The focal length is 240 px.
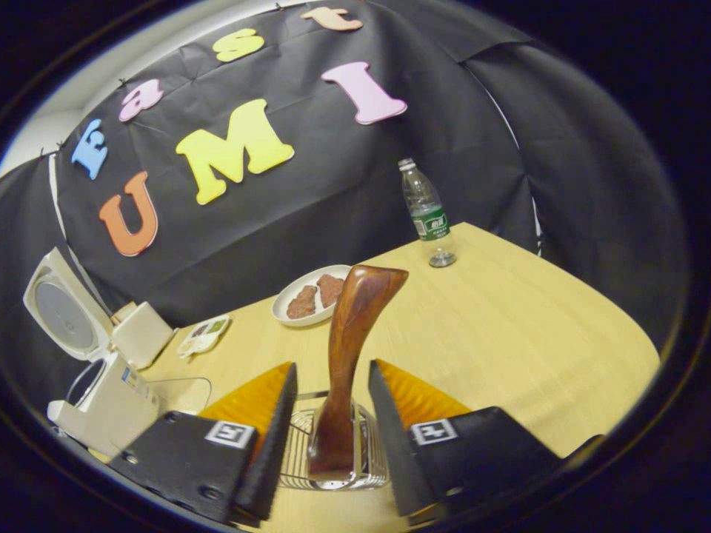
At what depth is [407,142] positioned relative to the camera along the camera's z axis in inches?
23.67

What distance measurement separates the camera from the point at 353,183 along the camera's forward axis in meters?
0.630

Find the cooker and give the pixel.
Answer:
[105,403]

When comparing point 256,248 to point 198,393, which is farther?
point 256,248

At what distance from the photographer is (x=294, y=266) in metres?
0.702

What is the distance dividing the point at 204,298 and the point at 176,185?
1.472 feet

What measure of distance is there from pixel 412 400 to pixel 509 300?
10.69 inches

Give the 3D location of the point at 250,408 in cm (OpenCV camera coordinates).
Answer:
(-4.5, 7.3, 8.1)

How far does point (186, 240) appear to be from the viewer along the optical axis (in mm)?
616

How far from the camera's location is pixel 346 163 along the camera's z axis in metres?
0.603

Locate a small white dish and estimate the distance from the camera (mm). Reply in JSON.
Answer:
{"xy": [203, 334], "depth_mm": 510}

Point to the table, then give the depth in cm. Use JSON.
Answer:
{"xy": [520, 333], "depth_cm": 22.9}

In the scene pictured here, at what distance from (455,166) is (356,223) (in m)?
0.390

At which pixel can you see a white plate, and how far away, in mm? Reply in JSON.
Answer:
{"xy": [311, 296], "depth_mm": 503}

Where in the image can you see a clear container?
[179, 392]

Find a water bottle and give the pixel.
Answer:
(427, 214)

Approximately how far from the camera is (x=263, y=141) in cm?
56.1

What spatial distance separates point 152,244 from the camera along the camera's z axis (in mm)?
586

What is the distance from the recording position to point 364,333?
11.5cm

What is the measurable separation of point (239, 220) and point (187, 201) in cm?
19.8

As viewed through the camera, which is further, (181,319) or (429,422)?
(181,319)

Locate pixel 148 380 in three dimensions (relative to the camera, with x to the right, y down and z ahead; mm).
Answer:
(-540, 348, 375)

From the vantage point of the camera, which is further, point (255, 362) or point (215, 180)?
point (215, 180)
